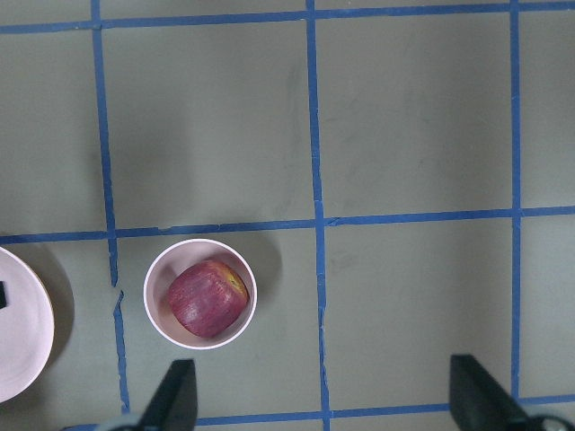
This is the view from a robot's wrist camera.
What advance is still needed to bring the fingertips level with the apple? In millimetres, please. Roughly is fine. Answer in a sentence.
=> The gripper's remaining advance to be level with the apple is 287mm.
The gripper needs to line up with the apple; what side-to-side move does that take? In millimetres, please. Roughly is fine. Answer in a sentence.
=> In the left-right direction, the apple is displaced from the claw by 104mm left.
